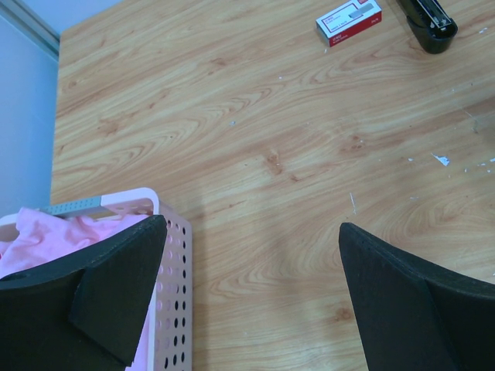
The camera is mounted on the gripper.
Operator: remaining end effector advance to the pink perforated plastic basket at (176,294)?
Robot: 0.021m
Operator: I need to line up with the pink perforated plastic basket at (176,294). How far sideways?
Robot: Left: 0.070m
